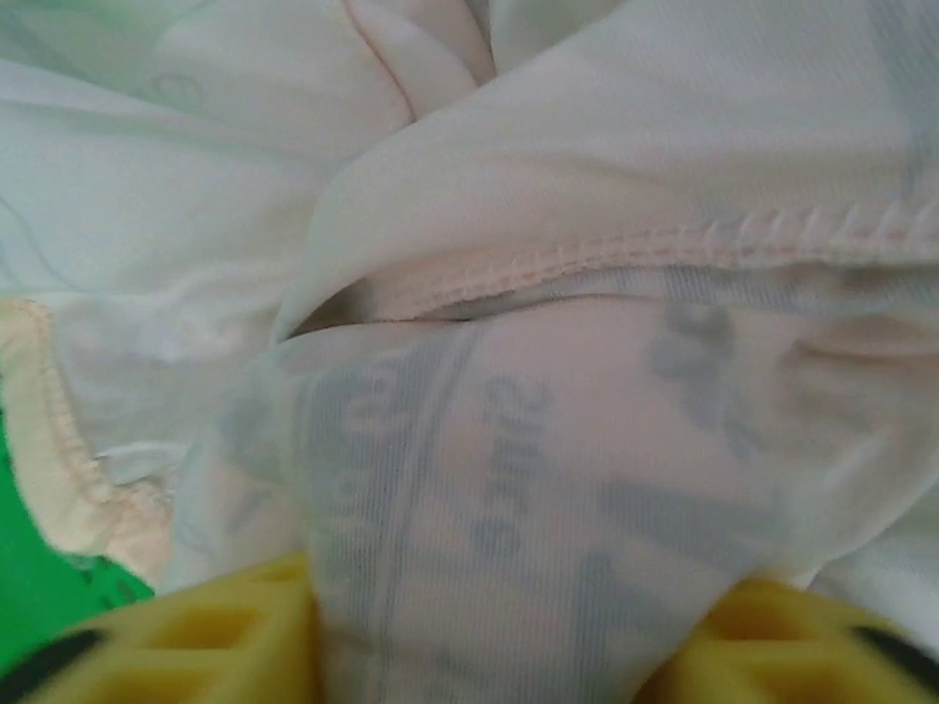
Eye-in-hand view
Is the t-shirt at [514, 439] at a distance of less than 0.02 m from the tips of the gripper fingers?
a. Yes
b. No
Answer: b
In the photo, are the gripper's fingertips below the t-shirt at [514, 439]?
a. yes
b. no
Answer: a
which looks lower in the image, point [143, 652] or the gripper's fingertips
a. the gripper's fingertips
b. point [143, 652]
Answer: b
